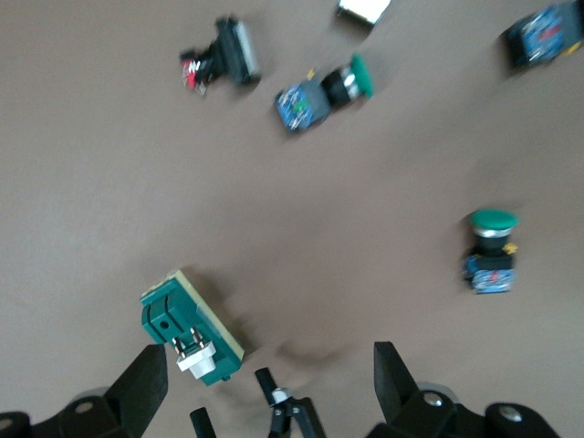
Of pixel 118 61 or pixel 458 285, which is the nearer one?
pixel 118 61

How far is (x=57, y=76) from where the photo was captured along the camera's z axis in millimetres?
312

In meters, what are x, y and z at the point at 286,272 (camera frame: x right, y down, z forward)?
(-0.007, 0.053, 0.362)

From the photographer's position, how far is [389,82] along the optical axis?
0.308 m

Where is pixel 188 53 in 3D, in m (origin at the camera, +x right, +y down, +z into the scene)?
(-0.088, -0.140, 0.293)

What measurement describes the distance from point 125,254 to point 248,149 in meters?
0.168

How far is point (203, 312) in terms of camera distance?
0.359 m

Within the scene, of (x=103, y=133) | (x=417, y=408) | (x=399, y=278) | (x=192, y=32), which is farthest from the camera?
(x=399, y=278)

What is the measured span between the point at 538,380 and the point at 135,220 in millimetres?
471

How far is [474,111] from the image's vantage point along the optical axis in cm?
31.3

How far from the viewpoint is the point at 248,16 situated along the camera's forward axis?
295 millimetres

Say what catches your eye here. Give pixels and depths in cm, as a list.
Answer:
- switch (188,328): 33.1 cm

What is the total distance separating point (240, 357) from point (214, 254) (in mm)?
116

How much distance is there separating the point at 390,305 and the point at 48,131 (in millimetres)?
374

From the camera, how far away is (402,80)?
307 millimetres

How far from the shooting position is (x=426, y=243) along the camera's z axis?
1.147ft

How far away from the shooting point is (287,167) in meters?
0.331

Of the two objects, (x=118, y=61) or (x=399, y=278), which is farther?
(x=399, y=278)
